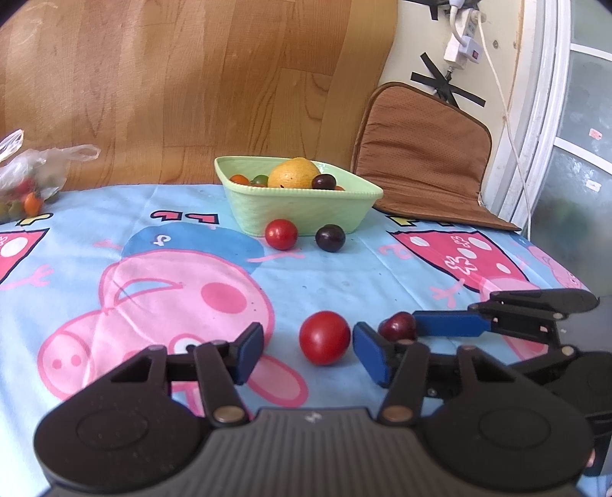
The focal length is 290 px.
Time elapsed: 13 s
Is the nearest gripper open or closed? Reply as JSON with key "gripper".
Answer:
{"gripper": "open"}
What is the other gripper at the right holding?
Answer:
It appears to be holding a small, dark red, round item.
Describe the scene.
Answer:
A table is covered with a light blue cloth printed with pink cartoon pigs, and several small round tomato-like items sit on it near a pale green container. A clear plastic bag is at the left, and a brown chair back and a wooden panel are behind the table. Black robot gripper parts are visible in the foreground and at the right.
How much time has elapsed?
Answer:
13 seconds
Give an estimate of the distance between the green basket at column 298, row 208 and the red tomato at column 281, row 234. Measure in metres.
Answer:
0.031 m
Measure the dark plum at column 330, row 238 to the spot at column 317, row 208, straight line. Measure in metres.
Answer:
0.031 m
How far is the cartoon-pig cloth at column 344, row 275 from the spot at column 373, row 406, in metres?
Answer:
0.120 m
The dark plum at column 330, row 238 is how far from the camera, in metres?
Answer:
0.255 m
